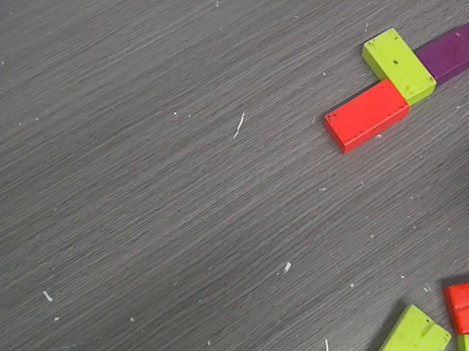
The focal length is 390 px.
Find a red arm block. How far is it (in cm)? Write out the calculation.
Pixel: (375, 108)
Endpoints: (332, 136), (400, 94)
Apparent size = sqrt((400 - 332)^2 + (136 - 94)^2) = 80 px
Physical size ≈ 6.2 cm
Distance = focal length * physical size / apparent size = 390 * 6.2 / 80 = 30.2 cm
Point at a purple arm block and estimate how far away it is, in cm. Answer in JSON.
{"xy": [452, 53], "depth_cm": 31.3}
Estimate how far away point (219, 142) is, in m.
0.316
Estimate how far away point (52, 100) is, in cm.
34.4
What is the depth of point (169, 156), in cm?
31.5
